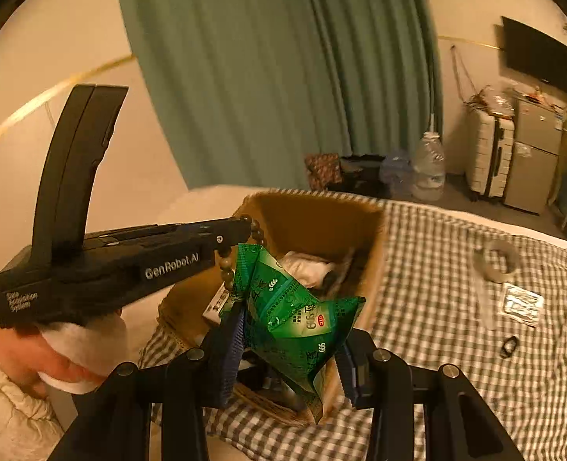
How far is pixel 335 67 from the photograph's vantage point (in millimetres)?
1622

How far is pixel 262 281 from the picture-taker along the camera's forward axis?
0.337 ft

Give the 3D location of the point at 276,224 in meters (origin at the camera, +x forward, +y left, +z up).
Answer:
(0.439, 0.012, 0.012)

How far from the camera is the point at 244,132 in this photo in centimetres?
104.8

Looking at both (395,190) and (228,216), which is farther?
(395,190)

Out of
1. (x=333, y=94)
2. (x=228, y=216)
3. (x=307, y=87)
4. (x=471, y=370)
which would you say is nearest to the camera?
(x=471, y=370)

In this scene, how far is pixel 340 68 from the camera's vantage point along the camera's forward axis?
162.5cm

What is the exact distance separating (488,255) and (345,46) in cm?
193.0

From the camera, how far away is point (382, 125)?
5.907 feet

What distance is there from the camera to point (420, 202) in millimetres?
1409

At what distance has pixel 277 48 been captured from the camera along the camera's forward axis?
1.130 m

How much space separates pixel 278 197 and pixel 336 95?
1.809m

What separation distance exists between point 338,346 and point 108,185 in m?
0.743

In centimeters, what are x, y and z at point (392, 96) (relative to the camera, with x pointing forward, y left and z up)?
(159.0, -86.6, 110.0)

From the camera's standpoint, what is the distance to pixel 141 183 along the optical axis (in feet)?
2.176

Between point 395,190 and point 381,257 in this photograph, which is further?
point 395,190

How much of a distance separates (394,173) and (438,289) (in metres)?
1.351

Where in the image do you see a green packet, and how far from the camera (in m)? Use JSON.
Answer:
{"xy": [292, 317], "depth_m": 0.092}
